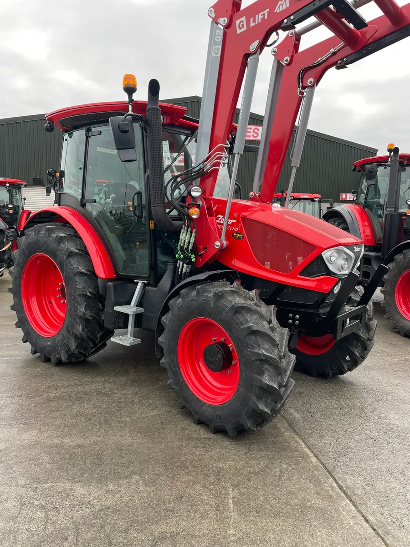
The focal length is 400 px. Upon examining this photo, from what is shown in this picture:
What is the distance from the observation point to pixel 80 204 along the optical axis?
3.81 metres

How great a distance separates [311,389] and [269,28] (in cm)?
280

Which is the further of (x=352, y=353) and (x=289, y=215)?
(x=352, y=353)

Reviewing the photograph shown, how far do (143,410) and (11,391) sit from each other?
3.81ft

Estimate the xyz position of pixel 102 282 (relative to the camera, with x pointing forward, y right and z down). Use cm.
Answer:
(350, -90, 8)

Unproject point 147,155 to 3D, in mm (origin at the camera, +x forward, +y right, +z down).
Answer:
(3238, -470, -960)

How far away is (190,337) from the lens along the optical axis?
2912 mm

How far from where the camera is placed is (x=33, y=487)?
83.7 inches

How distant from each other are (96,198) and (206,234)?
1.30 metres

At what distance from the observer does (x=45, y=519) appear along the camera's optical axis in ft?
6.26

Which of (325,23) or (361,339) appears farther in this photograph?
(361,339)

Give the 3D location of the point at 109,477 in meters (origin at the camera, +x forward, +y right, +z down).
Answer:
(2.22, -0.54, 1.14)

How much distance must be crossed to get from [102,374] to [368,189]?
540 cm

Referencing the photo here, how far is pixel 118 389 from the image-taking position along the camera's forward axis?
3355mm

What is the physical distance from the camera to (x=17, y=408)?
3.01m

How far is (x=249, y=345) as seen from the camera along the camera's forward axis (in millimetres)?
2477

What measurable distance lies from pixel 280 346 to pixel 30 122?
1904 centimetres

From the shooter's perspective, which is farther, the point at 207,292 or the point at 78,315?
the point at 78,315

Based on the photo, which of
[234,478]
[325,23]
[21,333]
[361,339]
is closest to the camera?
[234,478]

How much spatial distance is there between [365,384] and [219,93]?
9.18 feet

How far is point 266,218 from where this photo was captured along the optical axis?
2.79 m

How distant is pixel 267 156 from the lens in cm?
344

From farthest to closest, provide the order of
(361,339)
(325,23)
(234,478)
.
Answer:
(361,339), (325,23), (234,478)
